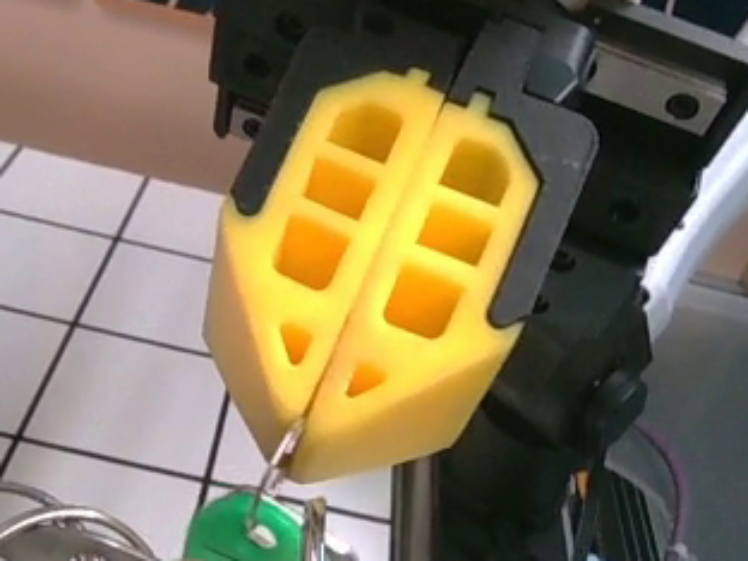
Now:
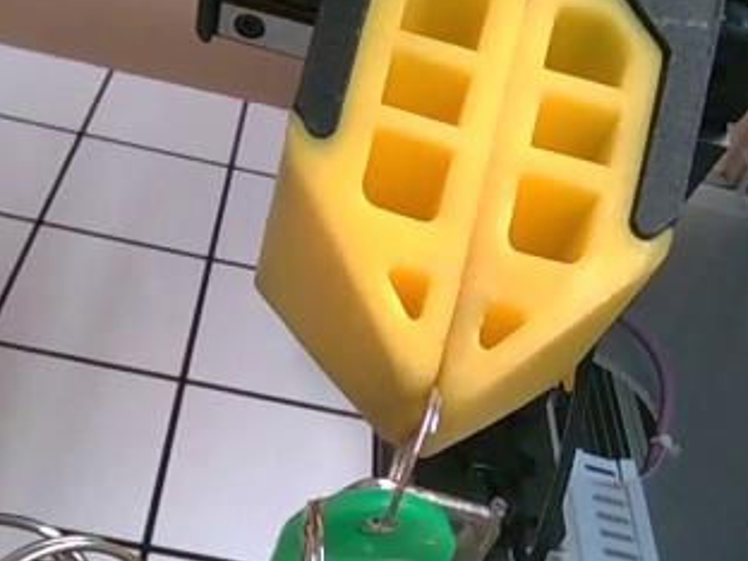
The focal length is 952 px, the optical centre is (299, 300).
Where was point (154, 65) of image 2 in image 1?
[188, 173]
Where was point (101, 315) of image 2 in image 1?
[131, 415]
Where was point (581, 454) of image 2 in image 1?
out of view
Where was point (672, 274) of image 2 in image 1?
[689, 381]
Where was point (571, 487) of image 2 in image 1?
out of view
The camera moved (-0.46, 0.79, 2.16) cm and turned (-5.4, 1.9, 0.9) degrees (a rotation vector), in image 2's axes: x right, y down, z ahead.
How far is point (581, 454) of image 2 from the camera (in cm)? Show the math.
In image 1: out of view, so can't triangulate
Depth: about 49.9 cm
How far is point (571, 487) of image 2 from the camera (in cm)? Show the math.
In image 1: out of view, so can't triangulate
Depth: about 47.8 cm
